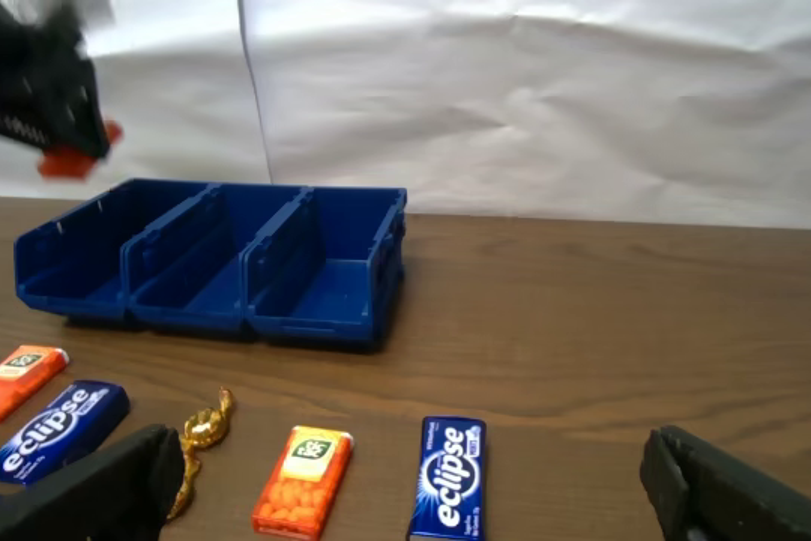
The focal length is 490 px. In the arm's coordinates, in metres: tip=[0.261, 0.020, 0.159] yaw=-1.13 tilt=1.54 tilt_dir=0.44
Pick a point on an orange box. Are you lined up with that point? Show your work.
Orange box: at (296, 498)
Spot straight below the gripper: below the image
Error right in the image: about -0.071 m
Error up in the image: about 0.095 m
Image right, in the arm's axes = (cos(yaw), sin(yaw)) = (cos(-1.13), sin(-1.13)) = (0.427, -0.904)
Image up, in the arm's axes = (-sin(yaw), cos(yaw)) = (0.904, 0.427)
Move = error right * image right + error up * image up = -0.071 * (0.427, -0.904) + 0.095 * (0.904, 0.427) = (0.056, 0.105) m
Target = tip + move = (0.261, 0.020) + (0.056, 0.105) = (0.317, 0.125) m
Length of the move = sqrt(0.056^2 + 0.105^2) = 0.119 m
Lined up (within 0.02 m)? 0.119 >= 0.02, so no
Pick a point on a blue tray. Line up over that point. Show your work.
Blue tray: at (186, 256)
Spot straight below the gripper: below the image
Error right in the image: about -0.220 m
Error up in the image: about 0.317 m
Image right, in the arm's axes = (cos(yaw), sin(yaw)) = (cos(-1.13), sin(-1.13)) = (0.427, -0.904)
Image up, in the arm's axes = (-sin(yaw), cos(yaw)) = (0.904, 0.427)
Move = error right * image right + error up * image up = -0.220 * (0.427, -0.904) + 0.317 * (0.904, 0.427) = (0.193, 0.334) m
Target = tip + move = (0.261, 0.020) + (0.193, 0.334) = (0.454, 0.354) m
Length of the move = sqrt(0.193^2 + 0.334^2) = 0.386 m
Already lined up (within 0.02 m)? 0.386 >= 0.02, so no
